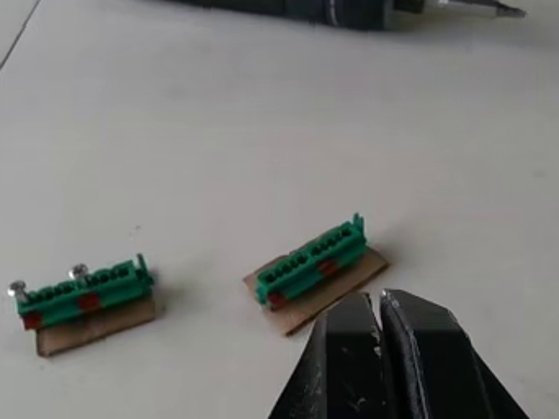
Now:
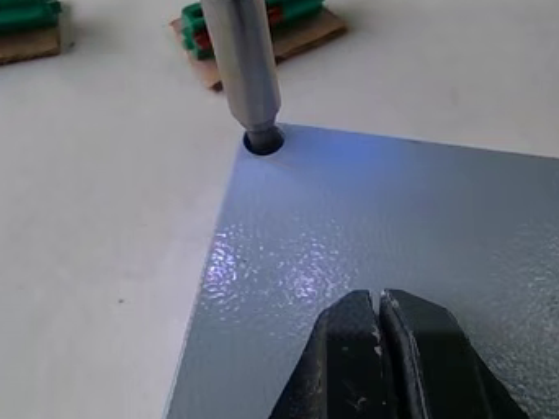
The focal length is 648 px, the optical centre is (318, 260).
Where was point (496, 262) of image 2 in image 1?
out of view
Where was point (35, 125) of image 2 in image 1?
[145, 387]
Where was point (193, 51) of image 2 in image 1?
[266, 305]
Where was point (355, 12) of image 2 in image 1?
[392, 247]
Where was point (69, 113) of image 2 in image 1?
[172, 373]
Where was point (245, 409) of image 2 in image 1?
out of view
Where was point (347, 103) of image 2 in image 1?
hidden
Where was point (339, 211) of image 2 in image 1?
out of view
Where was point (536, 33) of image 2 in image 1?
[546, 244]
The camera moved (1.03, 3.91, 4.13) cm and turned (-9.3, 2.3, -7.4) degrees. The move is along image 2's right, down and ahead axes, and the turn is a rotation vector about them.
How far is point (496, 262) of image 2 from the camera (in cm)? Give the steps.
Same point in image 1: out of view, so can't triangulate
Estimated depth ≈ 10.9 cm
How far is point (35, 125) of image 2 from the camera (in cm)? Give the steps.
Same point in image 1: (145, 387)
Lens distortion: small
Corrected for the turn = (145, 387) rotated by (9.3, -2.3, 7.4) degrees = (112, 257)
Shift in y = 257 - 125 = 132 px
Pixels from centre = 257 - 260 = -3 px
Depth = (focal length · move down - pixels from centre · move ahead) / shift = (648 · 3.91 - (-3) · 4.13) / 132 = (2533.68 - (-12.39)) / 132 = 2546.07 / 132 = 19.3 cm
